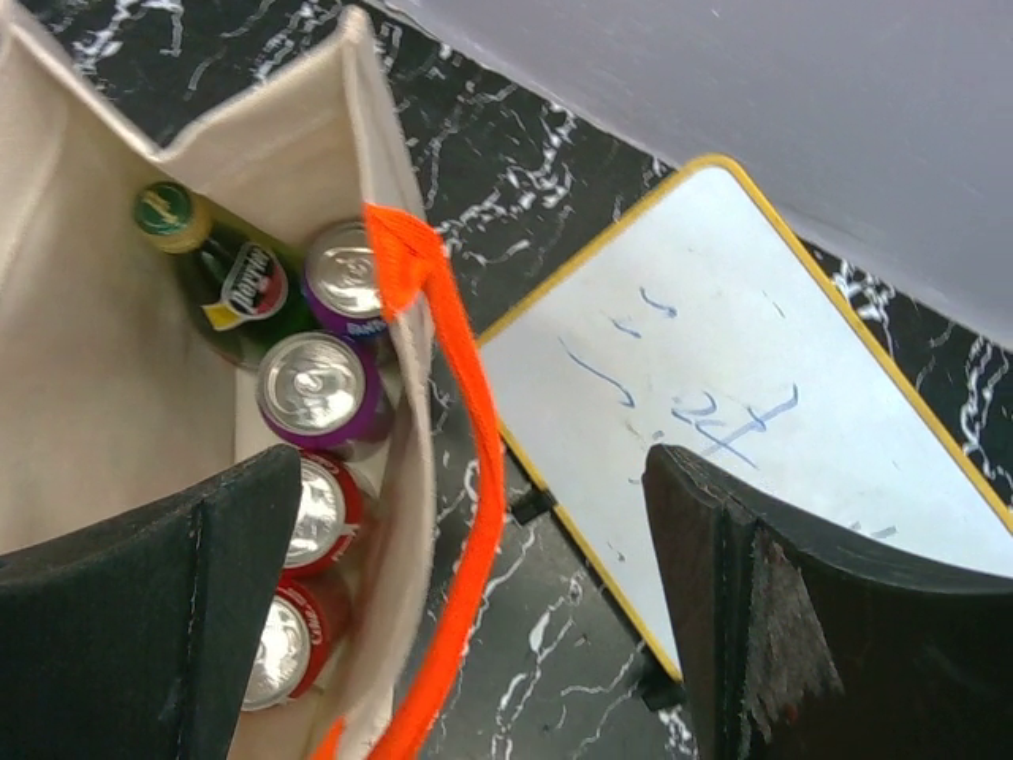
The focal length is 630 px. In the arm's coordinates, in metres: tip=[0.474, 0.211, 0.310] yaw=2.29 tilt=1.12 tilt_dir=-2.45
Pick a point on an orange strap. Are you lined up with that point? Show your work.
Orange strap: pixel (413, 268)
Going straight down, the gripper lands at: (459, 510)
Offset right in the image ≈ -0.018 m
Offset up in the image ≈ 0.062 m
Image right, in the arm's axes = (cos(yaw), sin(yaw)) = (cos(2.29), sin(2.29)) = (-0.659, 0.752)
Image up, in the arm's axes = (-sin(yaw), cos(yaw)) = (-0.752, -0.659)
Move = offset right * image right + offset up * image up = -0.018 * (-0.659, 0.752) + 0.062 * (-0.752, -0.659) = (-0.035, -0.054) m
Target = tip + move = (0.474, 0.211) + (-0.035, -0.054) = (0.439, 0.157) m
Length of the move = sqrt((-0.035)^2 + (-0.054)^2) = 0.064 m
Lined up (within 0.02 m)? 0.064 >= 0.02, so no
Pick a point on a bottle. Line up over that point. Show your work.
Bottle: pixel (238, 276)
Going straight down, the gripper lands at: (459, 510)
Offset right in the image ≈ -0.114 m
Offset up in the image ≈ 0.109 m
Image right, in the arm's axes = (cos(yaw), sin(yaw)) = (cos(2.29), sin(2.29)) = (-0.659, 0.752)
Image up, in the arm's axes = (-sin(yaw), cos(yaw)) = (-0.752, -0.659)
Move = offset right * image right + offset up * image up = -0.114 * (-0.659, 0.752) + 0.109 * (-0.752, -0.659) = (-0.007, -0.158) m
Target = tip + move = (0.474, 0.211) + (-0.007, -0.158) = (0.467, 0.053) m
Length of the move = sqrt((-0.007)^2 + (-0.158)^2) = 0.158 m
Lined up already (within 0.02 m)? 0.158 >= 0.02, so no
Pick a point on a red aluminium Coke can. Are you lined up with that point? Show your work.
Red aluminium Coke can: pixel (333, 505)
Going straight down, the gripper lands at: (459, 510)
Offset right in the image ≈ -0.065 m
Offset up in the image ≈ -0.003 m
Image right, in the arm's axes = (cos(yaw), sin(yaw)) = (cos(2.29), sin(2.29)) = (-0.659, 0.752)
Image up, in the arm's axes = (-sin(yaw), cos(yaw)) = (-0.752, -0.659)
Move = offset right * image right + offset up * image up = -0.065 * (-0.659, 0.752) + (-0.003) * (-0.752, -0.659) = (0.045, -0.047) m
Target = tip + move = (0.474, 0.211) + (0.045, -0.047) = (0.519, 0.164) m
Length of the move = sqrt(0.045^2 + (-0.047)^2) = 0.065 m
Lined up (within 0.02 m)? 0.065 >= 0.02, so no
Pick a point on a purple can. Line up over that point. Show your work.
Purple can: pixel (322, 396)
Going straight down, the gripper lands at: (459, 510)
Offset right in the image ≈ -0.072 m
Offset up in the image ≈ 0.053 m
Image right, in the arm's axes = (cos(yaw), sin(yaw)) = (cos(2.29), sin(2.29)) = (-0.659, 0.752)
Image up, in the arm's axes = (-sin(yaw), cos(yaw)) = (-0.752, -0.659)
Move = offset right * image right + offset up * image up = -0.072 * (-0.659, 0.752) + 0.053 * (-0.752, -0.659) = (0.008, -0.089) m
Target = tip + move = (0.474, 0.211) + (0.008, -0.089) = (0.482, 0.122) m
Length of the move = sqrt(0.008^2 + (-0.089)^2) = 0.089 m
Lined up already (within 0.02 m)? 0.089 >= 0.02, so no
